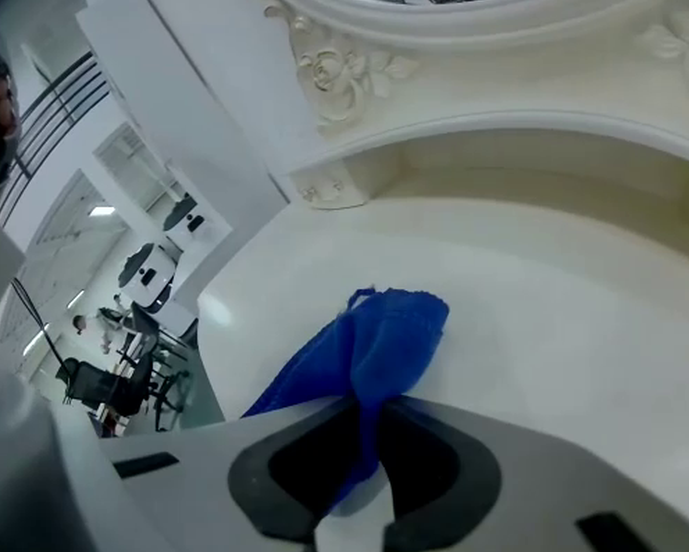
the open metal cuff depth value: not in frame
